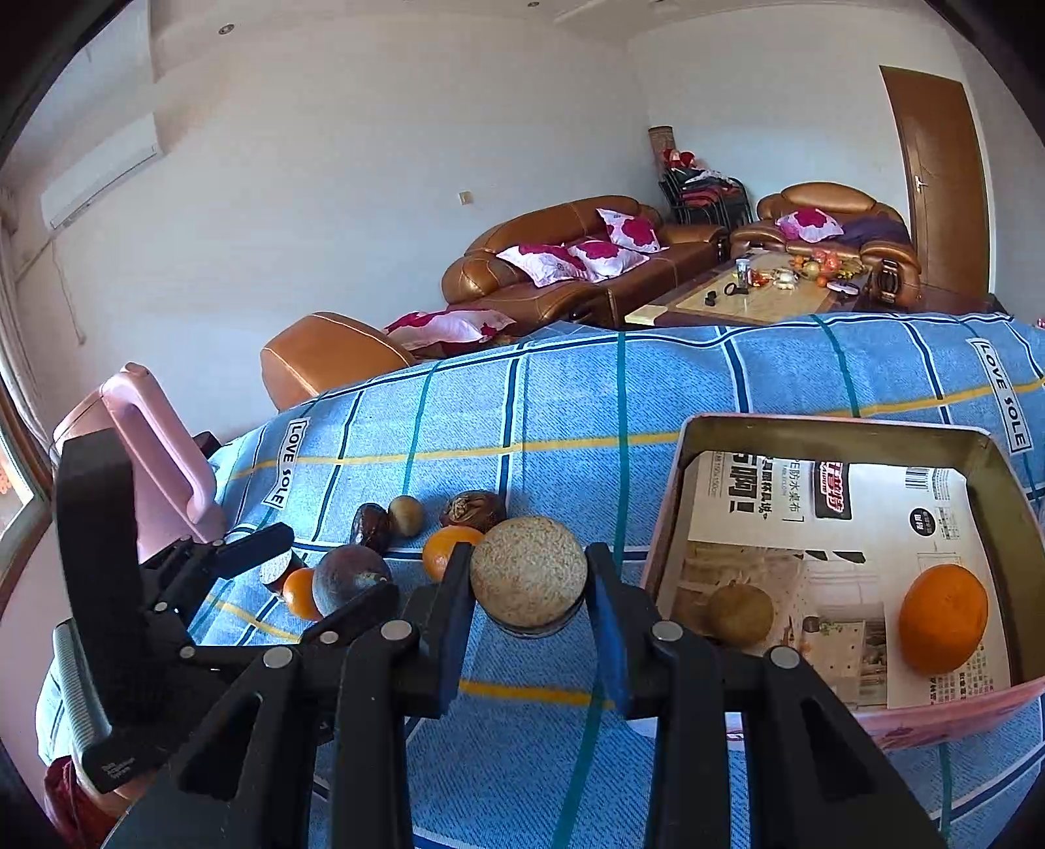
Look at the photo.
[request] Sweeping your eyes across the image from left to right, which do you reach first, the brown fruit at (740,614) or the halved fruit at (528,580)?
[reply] The halved fruit
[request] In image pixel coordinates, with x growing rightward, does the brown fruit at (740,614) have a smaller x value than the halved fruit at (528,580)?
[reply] No
